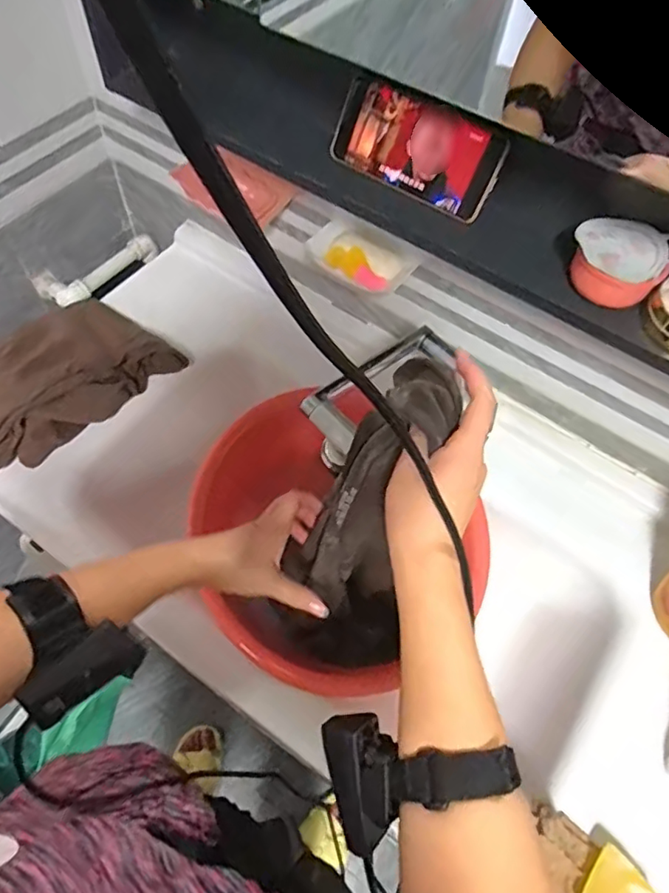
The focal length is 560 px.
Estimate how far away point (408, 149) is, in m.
0.533
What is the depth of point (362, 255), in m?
0.663
